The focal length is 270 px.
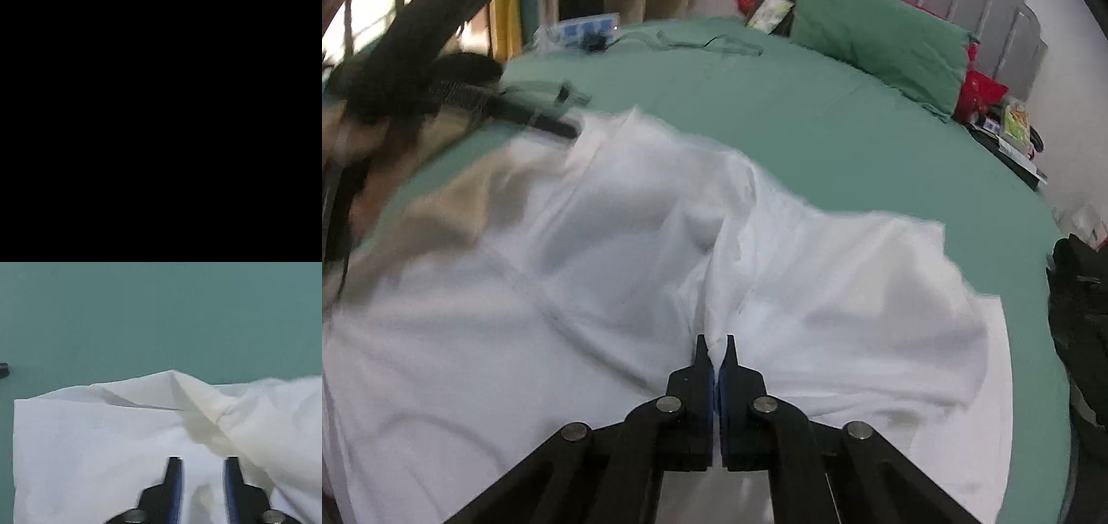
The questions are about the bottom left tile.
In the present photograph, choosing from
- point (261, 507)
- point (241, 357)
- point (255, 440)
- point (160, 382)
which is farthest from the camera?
point (241, 357)

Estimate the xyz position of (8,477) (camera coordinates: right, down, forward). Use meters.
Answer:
(-0.097, 0.051, 0.144)

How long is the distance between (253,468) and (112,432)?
9.3 cm

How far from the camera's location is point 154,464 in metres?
0.163

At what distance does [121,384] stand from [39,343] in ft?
0.274

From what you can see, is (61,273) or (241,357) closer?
(241,357)

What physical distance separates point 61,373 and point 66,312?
73 millimetres

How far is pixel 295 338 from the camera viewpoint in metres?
0.268

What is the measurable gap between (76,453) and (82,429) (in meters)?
0.016

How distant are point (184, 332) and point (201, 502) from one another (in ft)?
0.493

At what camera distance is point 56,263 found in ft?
0.944

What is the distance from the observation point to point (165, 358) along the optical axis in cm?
22.0

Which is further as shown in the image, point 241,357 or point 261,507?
point 241,357

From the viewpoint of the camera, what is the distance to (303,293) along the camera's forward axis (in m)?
0.343

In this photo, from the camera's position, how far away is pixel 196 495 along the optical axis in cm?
15.4

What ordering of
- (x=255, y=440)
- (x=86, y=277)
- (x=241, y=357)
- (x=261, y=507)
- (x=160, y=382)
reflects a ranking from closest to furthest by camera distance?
(x=261, y=507), (x=255, y=440), (x=160, y=382), (x=241, y=357), (x=86, y=277)

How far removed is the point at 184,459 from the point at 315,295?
348 millimetres

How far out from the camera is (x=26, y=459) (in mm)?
152

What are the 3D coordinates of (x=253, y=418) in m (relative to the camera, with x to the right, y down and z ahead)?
(0.059, 0.016, 0.168)

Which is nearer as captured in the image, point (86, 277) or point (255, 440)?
point (255, 440)

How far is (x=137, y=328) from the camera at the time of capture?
0.774 ft

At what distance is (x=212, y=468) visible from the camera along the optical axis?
6.51 inches

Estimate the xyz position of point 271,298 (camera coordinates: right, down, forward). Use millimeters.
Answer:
(138, -121, 310)
